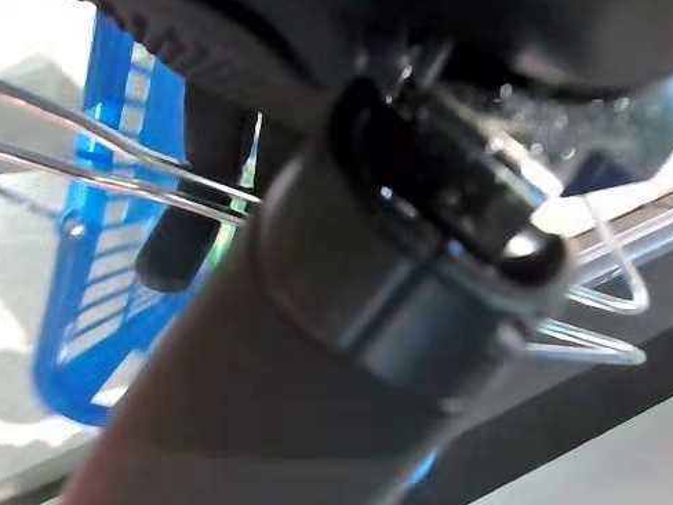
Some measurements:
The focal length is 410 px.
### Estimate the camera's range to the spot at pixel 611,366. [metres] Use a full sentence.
Looking through the camera, the spot at pixel 611,366 is about 0.571 metres away.

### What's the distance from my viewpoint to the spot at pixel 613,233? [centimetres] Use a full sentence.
The depth of the spot at pixel 613,233 is 56.0 centimetres.

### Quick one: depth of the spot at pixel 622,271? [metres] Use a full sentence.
The spot at pixel 622,271 has a depth from the camera of 0.524 metres.

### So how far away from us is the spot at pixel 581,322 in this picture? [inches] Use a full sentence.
The distance between the lens and the spot at pixel 581,322 is 21.2 inches.

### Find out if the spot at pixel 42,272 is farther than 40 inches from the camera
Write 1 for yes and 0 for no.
0

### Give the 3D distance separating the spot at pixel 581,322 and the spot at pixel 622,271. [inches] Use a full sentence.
distance from the spot at pixel 581,322 to the spot at pixel 622,271 is roughly 3.4 inches

